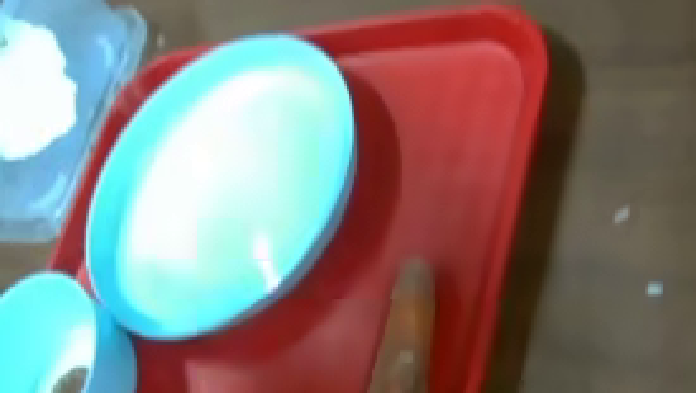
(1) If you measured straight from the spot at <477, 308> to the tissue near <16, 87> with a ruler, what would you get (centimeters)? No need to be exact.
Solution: 33
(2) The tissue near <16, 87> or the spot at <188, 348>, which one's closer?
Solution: spot at <188, 348>
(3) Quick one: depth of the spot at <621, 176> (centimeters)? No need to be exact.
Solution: 35
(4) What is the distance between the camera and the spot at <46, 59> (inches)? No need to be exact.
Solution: 21
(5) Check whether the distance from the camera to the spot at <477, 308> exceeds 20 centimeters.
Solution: yes
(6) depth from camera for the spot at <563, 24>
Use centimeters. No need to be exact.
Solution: 41
